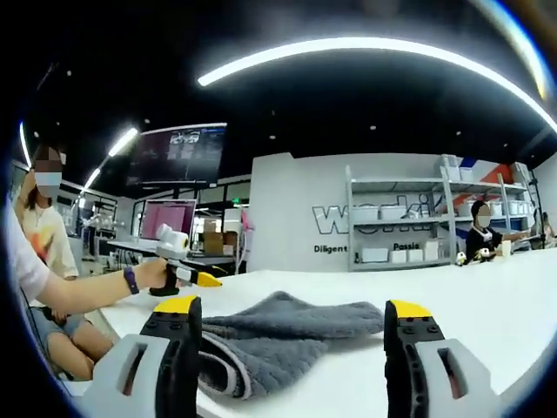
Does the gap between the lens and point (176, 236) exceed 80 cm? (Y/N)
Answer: N
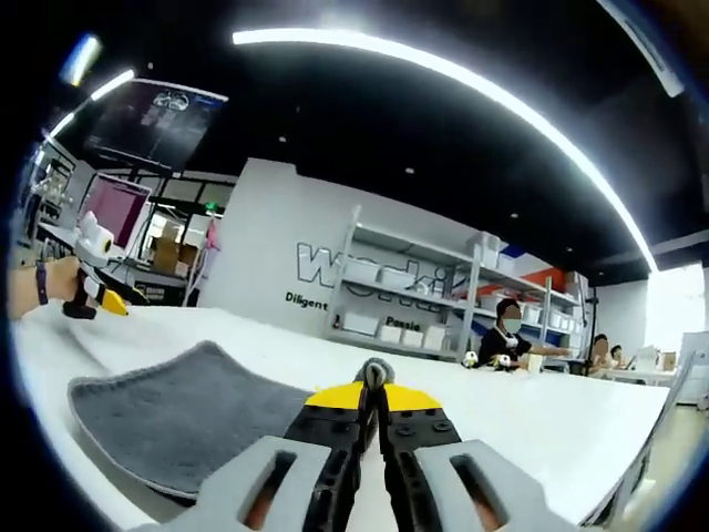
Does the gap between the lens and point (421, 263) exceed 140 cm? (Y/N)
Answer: Y
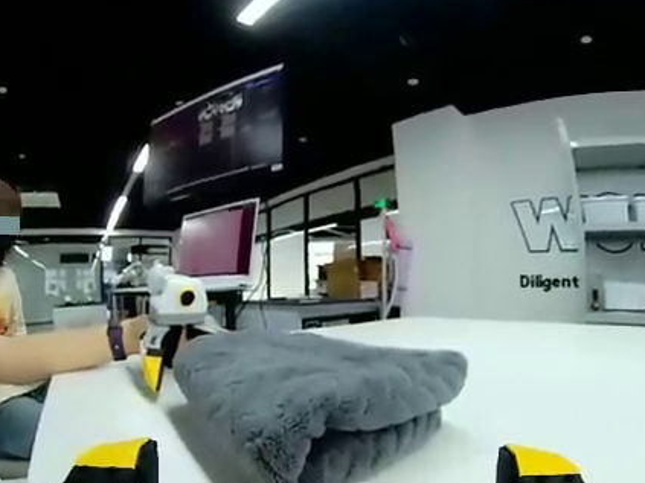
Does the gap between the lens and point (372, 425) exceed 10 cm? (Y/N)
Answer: Y
